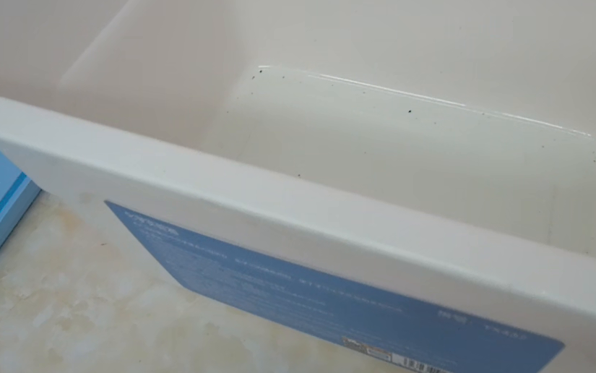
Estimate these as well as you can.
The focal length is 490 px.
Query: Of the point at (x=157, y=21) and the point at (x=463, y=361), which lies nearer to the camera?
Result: the point at (x=463, y=361)
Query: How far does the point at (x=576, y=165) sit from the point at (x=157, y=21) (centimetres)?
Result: around 28.1 centimeters
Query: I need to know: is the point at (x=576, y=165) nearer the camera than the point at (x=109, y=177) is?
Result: no
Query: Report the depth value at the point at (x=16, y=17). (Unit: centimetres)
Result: around 21.4 centimeters
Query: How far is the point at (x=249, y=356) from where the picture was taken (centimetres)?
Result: around 28.1 centimeters
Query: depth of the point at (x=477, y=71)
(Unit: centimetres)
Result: around 32.4 centimeters
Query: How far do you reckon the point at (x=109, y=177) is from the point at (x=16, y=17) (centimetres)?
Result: around 11.7 centimeters
